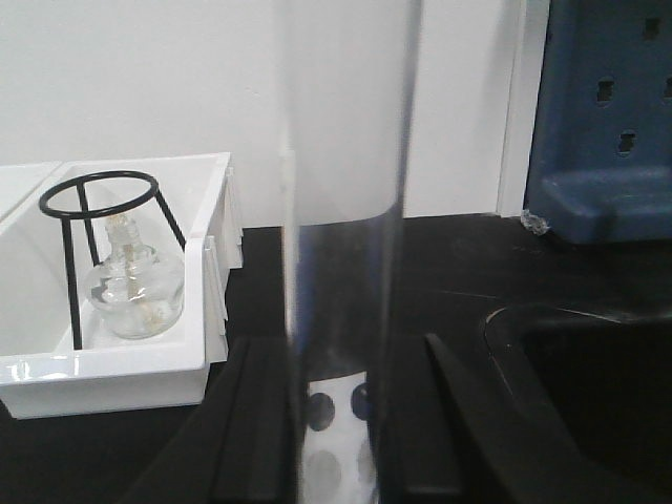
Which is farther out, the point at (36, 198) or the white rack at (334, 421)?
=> The point at (36, 198).
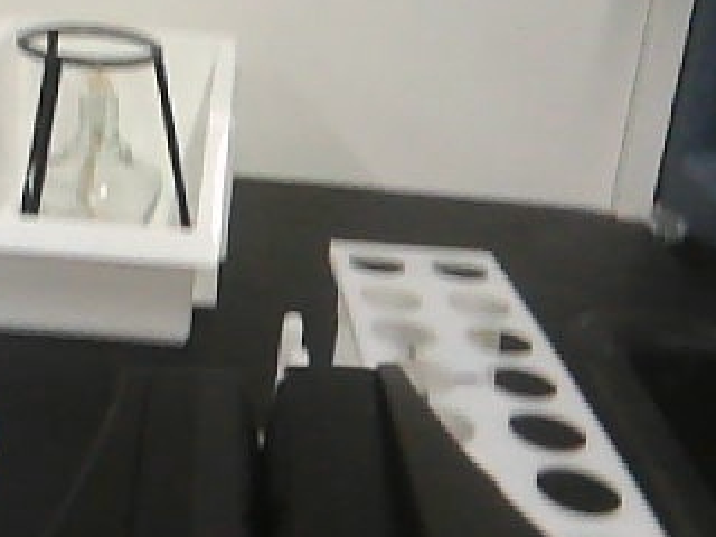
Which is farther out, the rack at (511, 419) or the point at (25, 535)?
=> The point at (25, 535).
